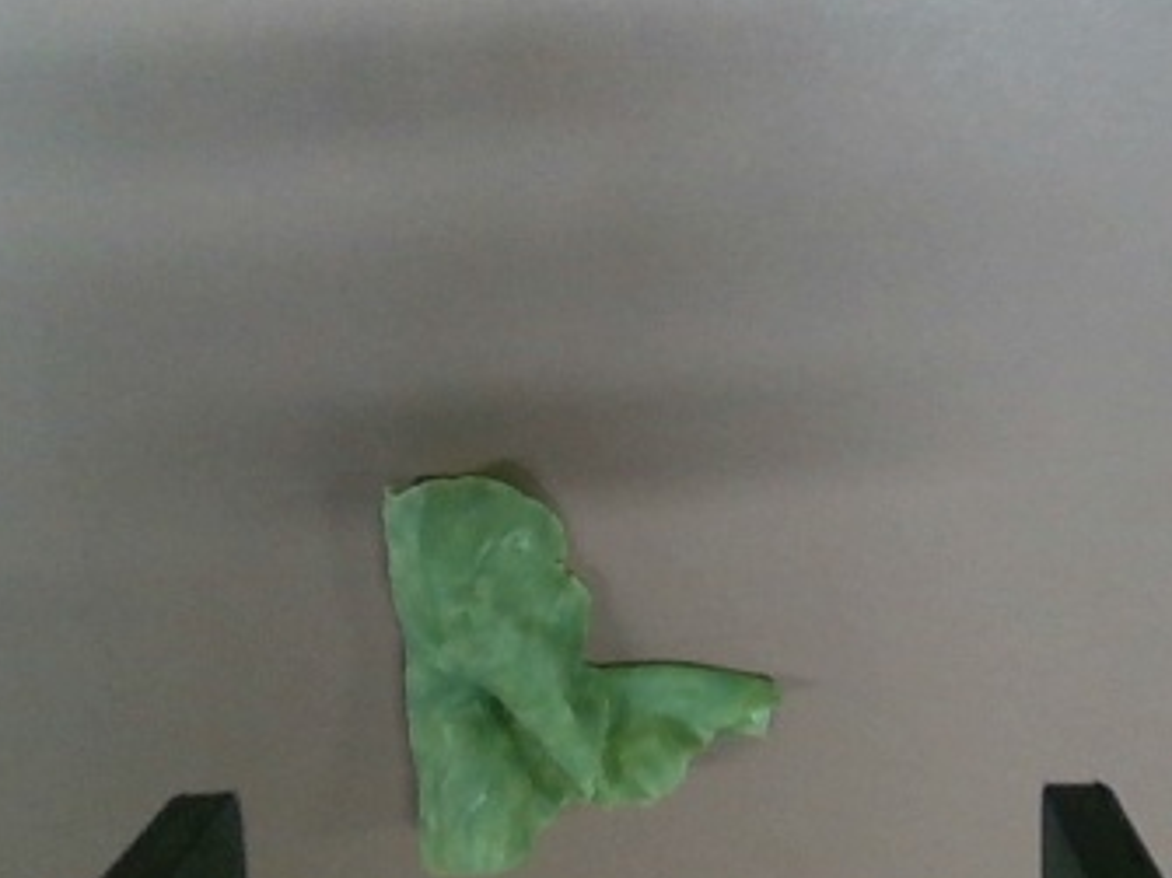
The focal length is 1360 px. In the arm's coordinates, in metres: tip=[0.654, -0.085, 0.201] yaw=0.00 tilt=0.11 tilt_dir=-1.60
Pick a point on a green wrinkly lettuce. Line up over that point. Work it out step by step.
Green wrinkly lettuce: pixel (530, 729)
Spot straight below the gripper: (689, 365)
Offset right in the image ≈ -0.045 m
Offset up in the image ≈ -0.097 m
Image right, in the arm's axes = (cos(yaw), sin(yaw)) = (cos(0.00), sin(0.00)) = (1.000, 0.000)
Image up, in the arm's axes = (-sin(yaw), cos(yaw)) = (0.000, 1.000)
Move = offset right × image right + offset up × image up = -0.045 × (1.000, 0.000) + (-0.097) × (0.000, 1.000) = (-0.045, -0.097) m
New position = tip + move = (0.654, -0.085) + (-0.045, -0.097) = (0.609, -0.182) m
Length of the move = √((-0.045)² + (-0.097)²) = 0.107 m
Lined up before the move (within 0.02 m)? 0.107 ≥ 0.02, so no
